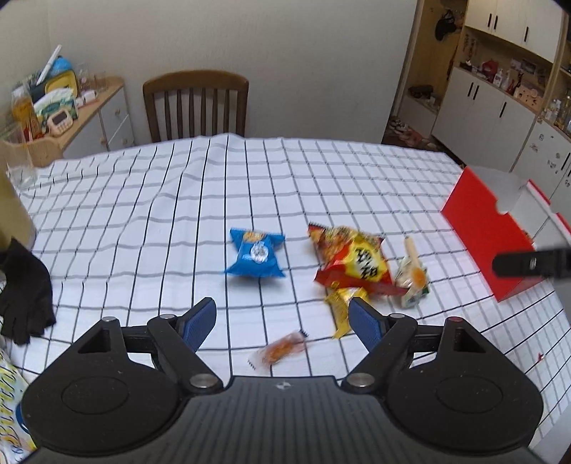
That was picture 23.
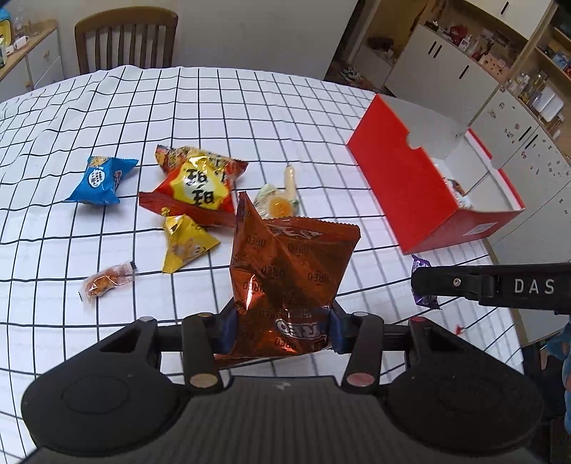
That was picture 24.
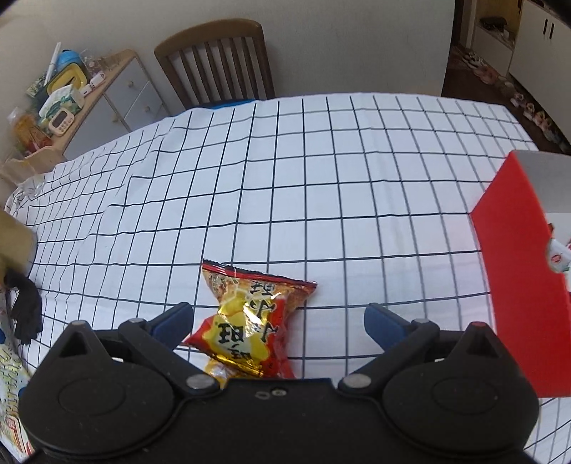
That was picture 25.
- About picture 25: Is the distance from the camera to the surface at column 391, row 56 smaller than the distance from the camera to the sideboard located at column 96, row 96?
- Nope
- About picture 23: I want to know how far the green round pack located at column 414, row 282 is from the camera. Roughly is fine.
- That's 281 millimetres.
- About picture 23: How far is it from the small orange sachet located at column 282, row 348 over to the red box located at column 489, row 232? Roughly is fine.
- It's about 349 millimetres.
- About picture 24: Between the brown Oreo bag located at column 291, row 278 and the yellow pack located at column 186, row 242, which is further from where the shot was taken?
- The yellow pack is more distant.
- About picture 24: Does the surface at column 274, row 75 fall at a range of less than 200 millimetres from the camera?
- Nope
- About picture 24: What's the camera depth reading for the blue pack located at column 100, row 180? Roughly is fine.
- It's roughly 213 millimetres from the lens.
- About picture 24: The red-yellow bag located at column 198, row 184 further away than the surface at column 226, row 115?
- Nope
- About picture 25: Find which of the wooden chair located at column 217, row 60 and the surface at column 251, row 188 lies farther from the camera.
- the wooden chair located at column 217, row 60
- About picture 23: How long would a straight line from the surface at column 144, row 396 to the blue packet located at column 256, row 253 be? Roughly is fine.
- About 231 millimetres apart.
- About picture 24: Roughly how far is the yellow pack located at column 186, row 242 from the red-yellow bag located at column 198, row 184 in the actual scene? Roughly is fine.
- Close to 52 millimetres.
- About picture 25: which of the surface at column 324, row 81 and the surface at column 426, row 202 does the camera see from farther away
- The surface at column 324, row 81 is the more distant one.
